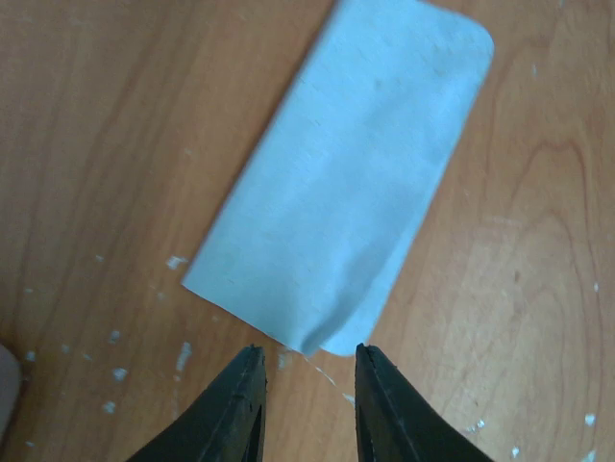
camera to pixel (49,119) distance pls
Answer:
14.6 cm.
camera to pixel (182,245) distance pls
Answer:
14.2 cm.
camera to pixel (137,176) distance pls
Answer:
14.4 cm.
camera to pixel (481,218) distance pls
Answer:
14.3 cm.
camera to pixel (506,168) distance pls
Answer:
14.5 cm.
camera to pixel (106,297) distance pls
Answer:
14.0 cm.
